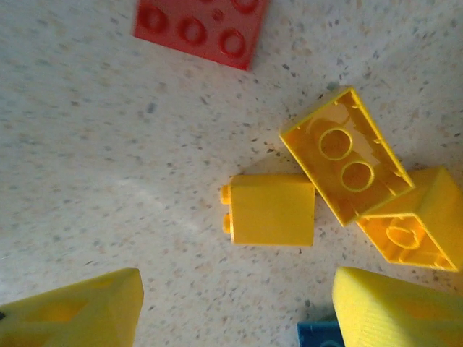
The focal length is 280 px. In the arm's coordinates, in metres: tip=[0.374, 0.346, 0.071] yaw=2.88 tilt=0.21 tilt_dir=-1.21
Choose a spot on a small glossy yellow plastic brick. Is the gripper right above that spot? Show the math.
Small glossy yellow plastic brick: at (273, 210)
Where the gripper would land: (247, 224)
Gap right in the picture ~ 0.012 m
Gap up in the picture ~ 0.008 m
Picture right, in the arm's axes = (cos(yaw), sin(yaw)) = (cos(2.88), sin(2.88)) = (-0.966, 0.259)
Picture up, in the arm's axes = (-sin(yaw), cos(yaw)) = (-0.259, -0.966)
Move = gap right * picture right + gap up * picture up = 0.012 * (-0.966, 0.259) + 0.008 * (-0.259, -0.966) = (-0.014, -0.005) m
New position = tip + move = (0.374, 0.346) + (-0.014, -0.005) = (0.360, 0.341) m
Length of the move = sqrt((-0.014)**2 + (-0.005)**2) = 0.015 m
Lined up (within 0.02 m)? 0.015 < 0.02, so yes
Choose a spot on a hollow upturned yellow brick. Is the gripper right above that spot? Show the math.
Hollow upturned yellow brick: at (347, 155)
Where the gripper would land: (247, 224)
Gap right in the picture ~ 0.040 m
Gap up in the picture ~ 0.036 m
Picture right, in the arm's axes = (cos(yaw), sin(yaw)) = (cos(2.88), sin(2.88)) = (-0.966, 0.259)
Picture up, in the arm's axes = (-sin(yaw), cos(yaw)) = (-0.259, -0.966)
Move = gap right * picture right + gap up * picture up = 0.040 * (-0.966, 0.259) + 0.036 * (-0.259, -0.966) = (-0.048, -0.024) m
New position = tip + move = (0.374, 0.346) + (-0.048, -0.024) = (0.326, 0.322) m
Length of the move = sqrt((-0.048)**2 + (-0.024)**2) = 0.054 m
Lined up (within 0.02 m)? 0.054 >= 0.02, so no
